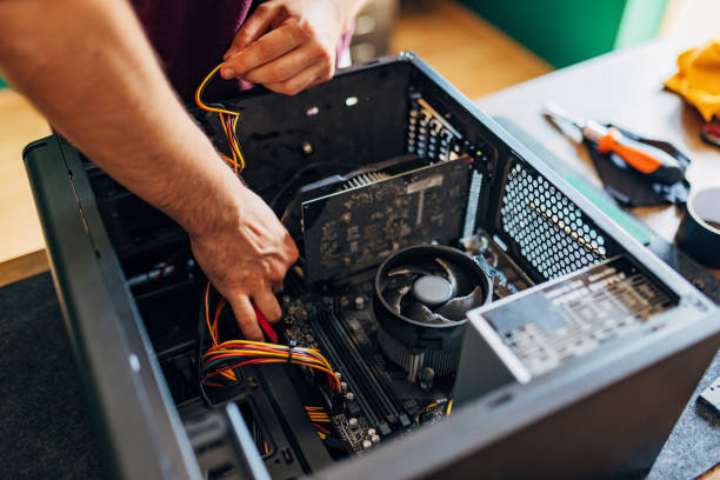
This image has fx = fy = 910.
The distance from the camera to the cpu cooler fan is seventy-eight centimetres.
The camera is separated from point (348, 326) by eighty-three centimetres.
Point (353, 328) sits eighty-three centimetres from the camera.
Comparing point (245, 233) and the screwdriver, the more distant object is the screwdriver.
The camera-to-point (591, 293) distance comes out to sixty-seven centimetres.
